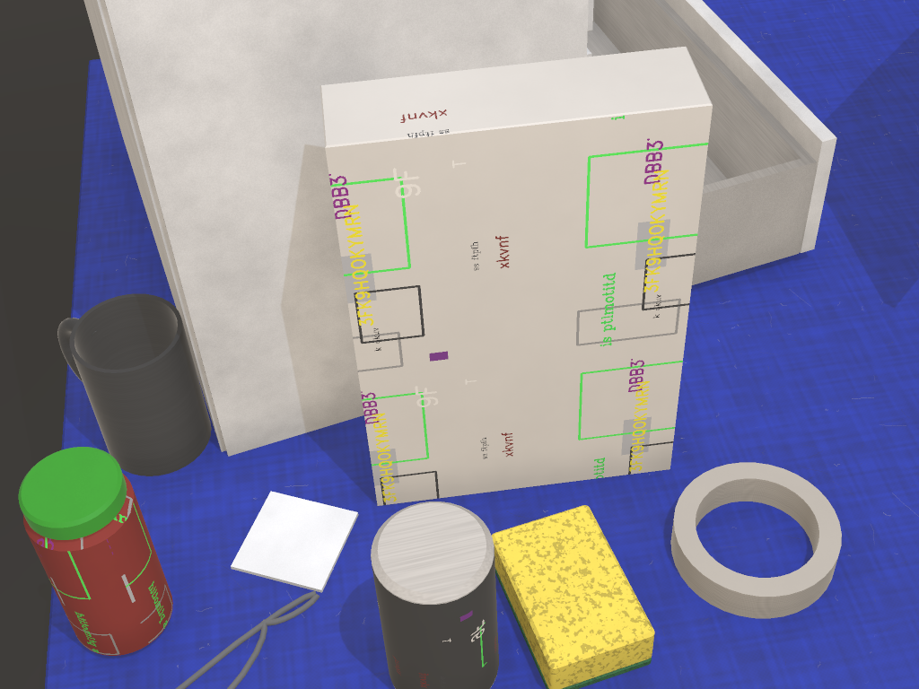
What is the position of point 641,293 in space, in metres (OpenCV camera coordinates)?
(0.105, -0.029, 0.746)

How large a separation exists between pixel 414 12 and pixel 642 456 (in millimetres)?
330

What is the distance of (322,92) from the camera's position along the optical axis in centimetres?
67.8

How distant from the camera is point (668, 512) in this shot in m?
0.843

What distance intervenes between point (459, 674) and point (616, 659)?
0.096 m

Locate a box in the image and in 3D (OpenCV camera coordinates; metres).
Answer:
[519,266], at (0.033, -0.044, 0.719)

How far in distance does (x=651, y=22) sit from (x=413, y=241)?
1.670 feet

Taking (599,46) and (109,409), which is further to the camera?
(599,46)

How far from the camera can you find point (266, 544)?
836mm

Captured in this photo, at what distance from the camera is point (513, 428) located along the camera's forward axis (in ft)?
2.681

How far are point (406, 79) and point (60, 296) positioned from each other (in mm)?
1448

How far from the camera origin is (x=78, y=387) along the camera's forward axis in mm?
946

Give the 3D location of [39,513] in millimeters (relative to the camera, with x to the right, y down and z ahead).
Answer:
(-227, 91, 696)

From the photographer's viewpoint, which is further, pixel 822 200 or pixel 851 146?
pixel 851 146

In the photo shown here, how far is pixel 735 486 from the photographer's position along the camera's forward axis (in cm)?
83.5

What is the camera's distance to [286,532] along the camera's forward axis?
0.842 metres

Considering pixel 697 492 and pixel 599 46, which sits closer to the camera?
pixel 697 492

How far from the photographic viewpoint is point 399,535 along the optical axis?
69.1 cm
